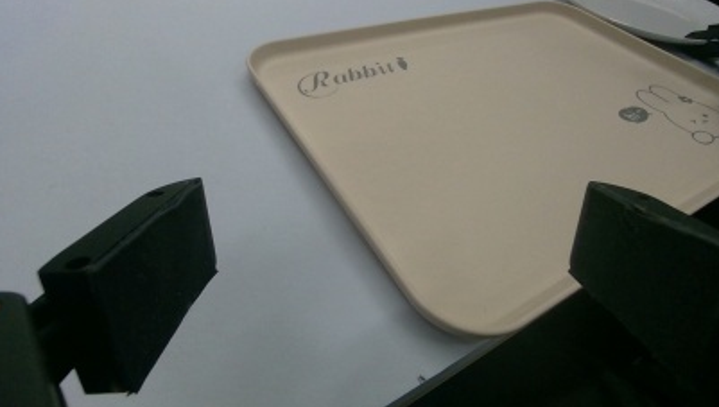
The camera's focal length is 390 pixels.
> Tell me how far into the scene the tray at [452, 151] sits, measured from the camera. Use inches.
10.0
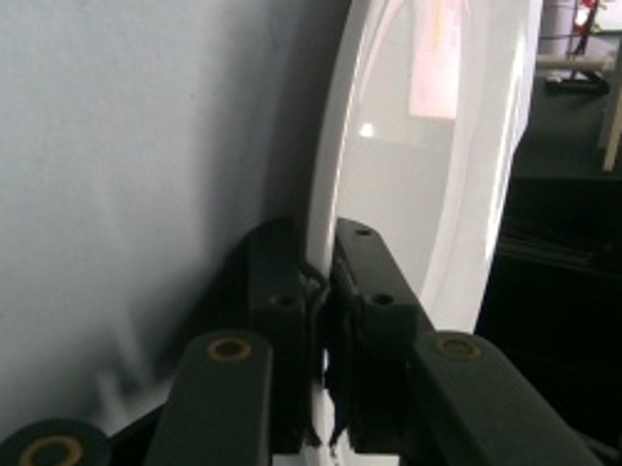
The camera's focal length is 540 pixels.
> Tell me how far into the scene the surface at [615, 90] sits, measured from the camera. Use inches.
50.1
